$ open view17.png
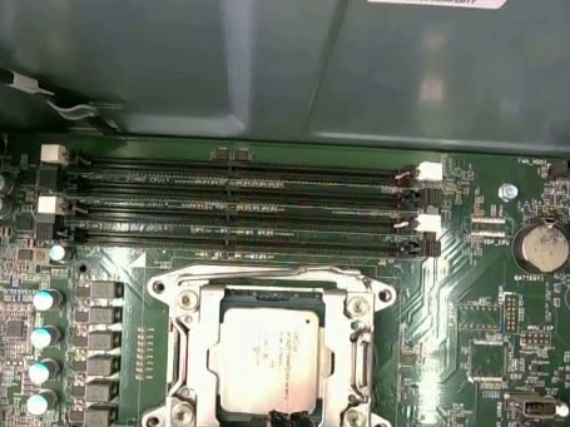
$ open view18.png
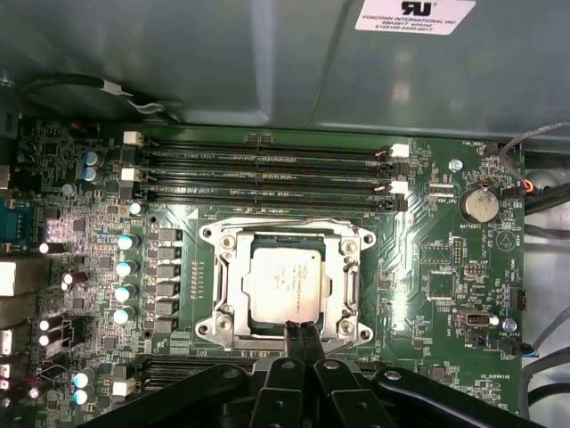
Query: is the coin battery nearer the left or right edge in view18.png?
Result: right
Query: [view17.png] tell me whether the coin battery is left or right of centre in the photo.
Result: right
